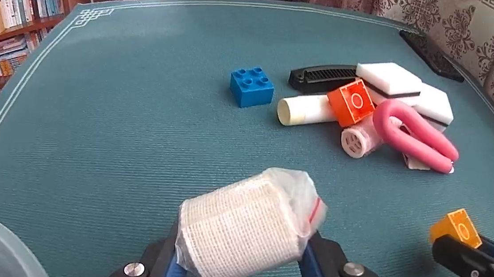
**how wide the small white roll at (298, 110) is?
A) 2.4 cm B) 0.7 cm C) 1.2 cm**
A

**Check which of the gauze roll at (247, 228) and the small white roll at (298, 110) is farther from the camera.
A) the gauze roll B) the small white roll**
B

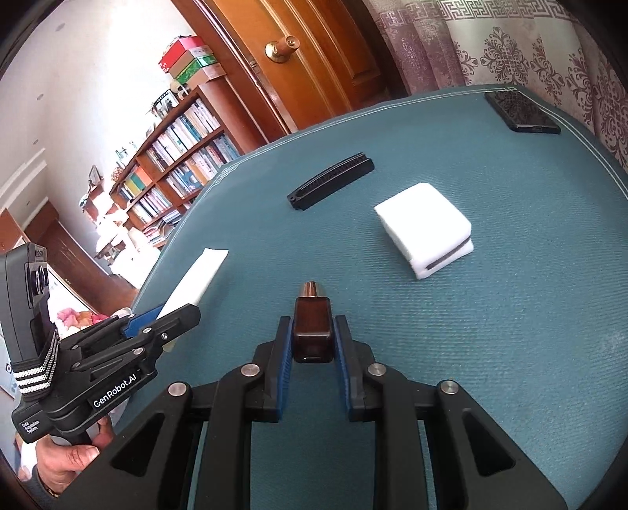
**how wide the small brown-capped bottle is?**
1.8 cm.

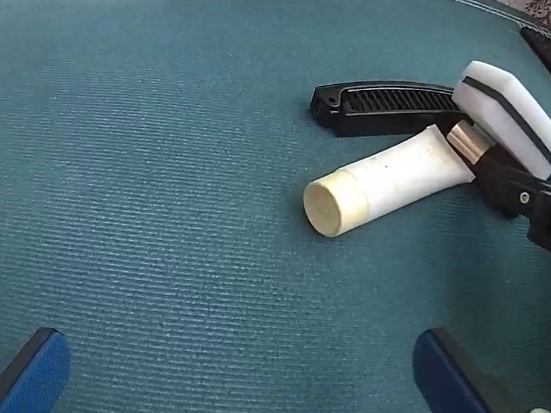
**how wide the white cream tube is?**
2.5 cm.

